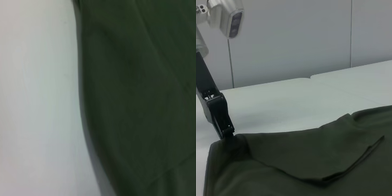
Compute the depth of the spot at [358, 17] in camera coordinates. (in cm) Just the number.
102.8
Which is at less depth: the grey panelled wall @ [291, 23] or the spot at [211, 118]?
spot at [211, 118]
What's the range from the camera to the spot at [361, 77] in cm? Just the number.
91.1
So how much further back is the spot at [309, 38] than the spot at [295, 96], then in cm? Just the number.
20.6
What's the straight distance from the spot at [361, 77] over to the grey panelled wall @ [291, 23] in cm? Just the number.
25.0
